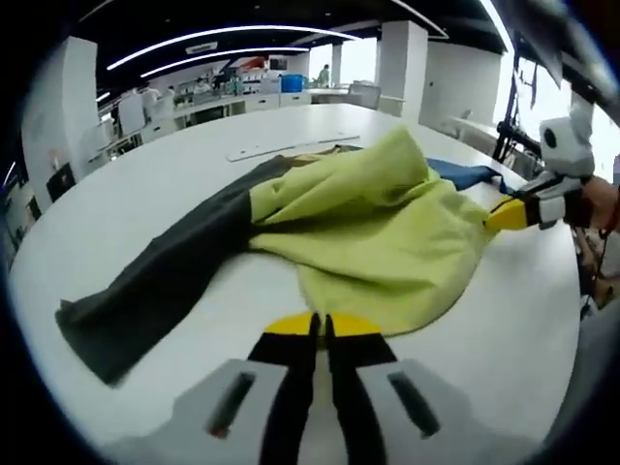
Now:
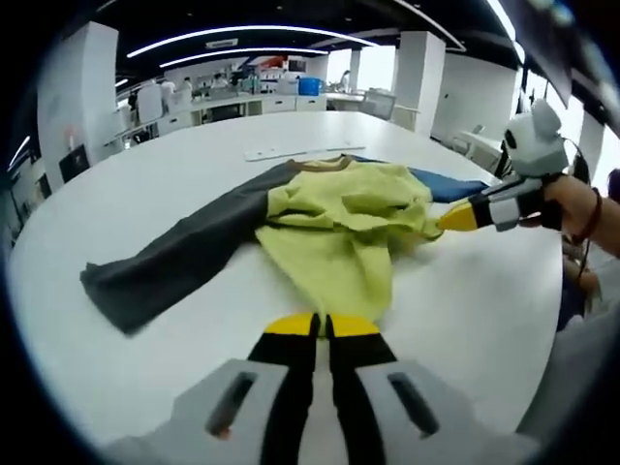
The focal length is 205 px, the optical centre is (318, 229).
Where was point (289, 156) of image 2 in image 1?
[275, 152]
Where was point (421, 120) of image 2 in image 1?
[408, 109]
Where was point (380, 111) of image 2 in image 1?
[366, 103]
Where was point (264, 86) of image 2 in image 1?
[247, 88]
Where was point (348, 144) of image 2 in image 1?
[340, 135]
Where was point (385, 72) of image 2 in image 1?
[367, 64]
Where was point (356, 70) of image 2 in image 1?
[338, 64]
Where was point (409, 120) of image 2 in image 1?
[395, 109]
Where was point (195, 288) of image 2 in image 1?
[173, 325]
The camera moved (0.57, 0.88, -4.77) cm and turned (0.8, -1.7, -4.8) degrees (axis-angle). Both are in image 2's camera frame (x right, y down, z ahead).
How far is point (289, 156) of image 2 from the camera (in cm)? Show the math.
Same point in image 1: (275, 152)
Lens distortion: small
Corrected for the turn = (275, 152) rotated by (-0.8, 1.7, 4.8) degrees = (288, 153)
Disparity in y = 153 − 156 = -3 px, too small to triangulate
Estimated depth ≈ 41.9 cm
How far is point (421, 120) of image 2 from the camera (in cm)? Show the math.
Same point in image 1: (408, 109)
Lens distortion: too large to triangulate
Estimated depth ≈ 347.0 cm
